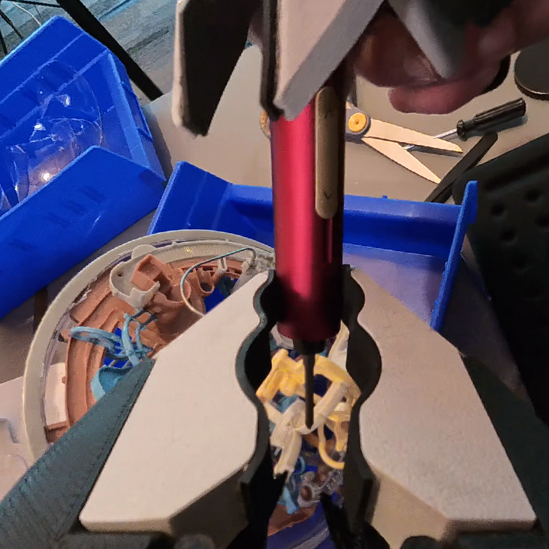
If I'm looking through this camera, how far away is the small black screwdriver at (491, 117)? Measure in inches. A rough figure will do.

13

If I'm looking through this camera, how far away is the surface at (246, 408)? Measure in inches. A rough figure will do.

3

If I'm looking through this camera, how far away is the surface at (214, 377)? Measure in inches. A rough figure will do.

3

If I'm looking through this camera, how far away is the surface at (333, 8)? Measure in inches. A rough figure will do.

3

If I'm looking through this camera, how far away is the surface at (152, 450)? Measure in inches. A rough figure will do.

3

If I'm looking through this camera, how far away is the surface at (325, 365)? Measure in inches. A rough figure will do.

8

